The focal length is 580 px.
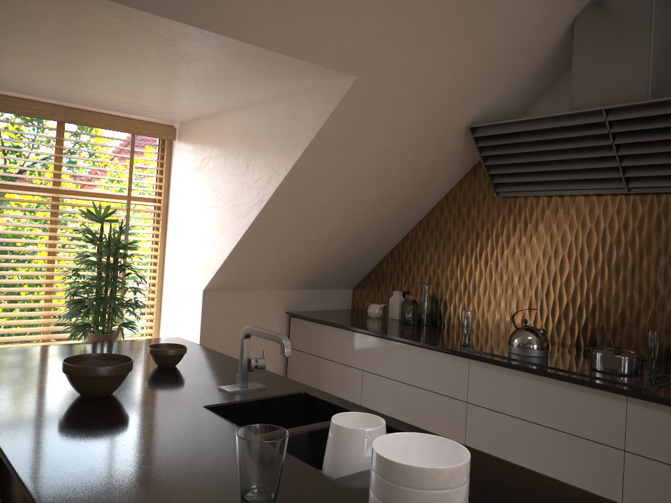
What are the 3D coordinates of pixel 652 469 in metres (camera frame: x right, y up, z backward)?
(1.20, -0.92, -2.20)

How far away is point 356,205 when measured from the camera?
351 cm

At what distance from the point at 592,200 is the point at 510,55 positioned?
872mm

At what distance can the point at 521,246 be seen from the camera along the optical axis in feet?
11.0

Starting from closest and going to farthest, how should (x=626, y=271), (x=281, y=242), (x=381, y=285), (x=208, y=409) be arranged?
(x=208, y=409) → (x=626, y=271) → (x=281, y=242) → (x=381, y=285)

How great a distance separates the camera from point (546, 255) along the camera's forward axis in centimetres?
324

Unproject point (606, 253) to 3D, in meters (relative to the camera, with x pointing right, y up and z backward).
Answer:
(1.39, -0.14, -2.98)

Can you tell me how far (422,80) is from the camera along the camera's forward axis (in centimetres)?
282

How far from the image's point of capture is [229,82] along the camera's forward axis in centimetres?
288

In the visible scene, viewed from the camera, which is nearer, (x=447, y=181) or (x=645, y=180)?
(x=645, y=180)

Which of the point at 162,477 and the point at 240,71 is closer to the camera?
the point at 162,477

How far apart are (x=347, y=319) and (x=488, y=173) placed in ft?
4.27

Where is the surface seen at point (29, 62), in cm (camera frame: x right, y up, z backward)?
(-144, 77, -273)

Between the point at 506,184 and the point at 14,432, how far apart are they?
2743 millimetres

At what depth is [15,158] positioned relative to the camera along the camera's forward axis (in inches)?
136

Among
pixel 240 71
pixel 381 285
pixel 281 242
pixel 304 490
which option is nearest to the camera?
pixel 304 490

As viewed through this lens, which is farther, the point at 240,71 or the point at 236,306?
the point at 236,306

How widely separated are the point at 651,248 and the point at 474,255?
1033 mm

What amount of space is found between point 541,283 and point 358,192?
45.3 inches

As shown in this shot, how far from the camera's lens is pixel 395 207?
146 inches

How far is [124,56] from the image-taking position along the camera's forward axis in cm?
254

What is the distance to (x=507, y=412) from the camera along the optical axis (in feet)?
8.81

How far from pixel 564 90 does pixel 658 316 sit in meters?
1.29
